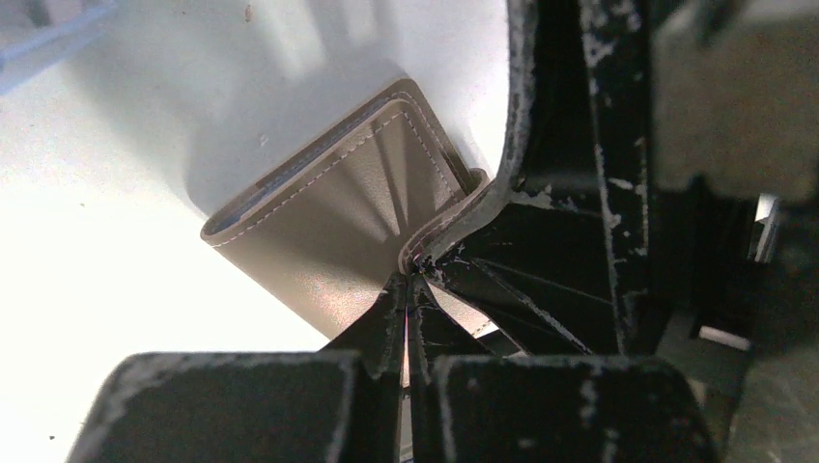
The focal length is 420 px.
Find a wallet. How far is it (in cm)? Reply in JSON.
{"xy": [328, 226], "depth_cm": 13.1}
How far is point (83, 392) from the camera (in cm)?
15.0
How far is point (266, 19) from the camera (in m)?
0.107
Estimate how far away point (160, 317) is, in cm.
14.4
